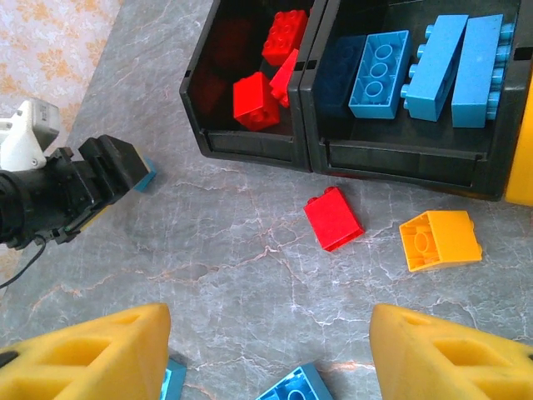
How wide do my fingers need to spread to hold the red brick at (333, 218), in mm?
33
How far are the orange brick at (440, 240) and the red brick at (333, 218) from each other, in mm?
75
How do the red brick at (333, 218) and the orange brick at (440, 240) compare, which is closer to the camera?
orange brick
